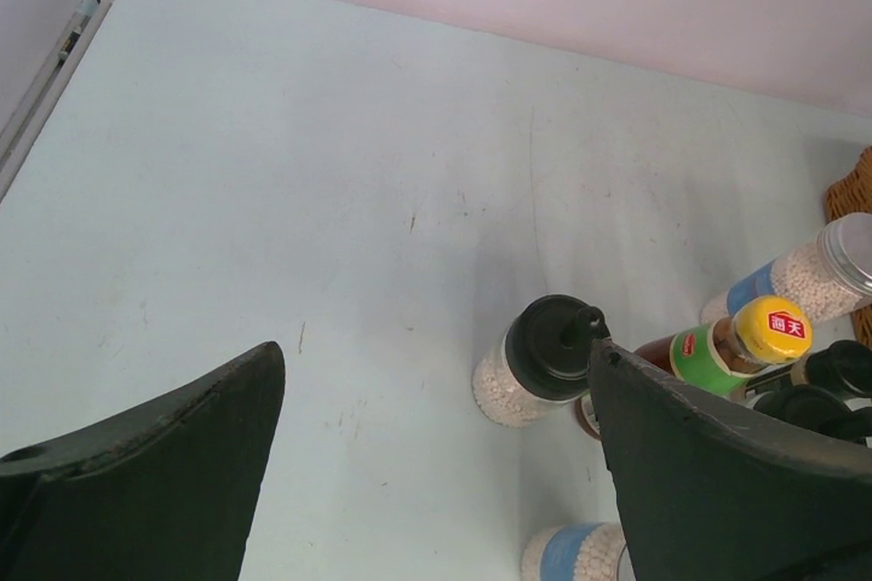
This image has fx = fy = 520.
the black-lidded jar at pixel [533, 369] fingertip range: 16.7 centimetres
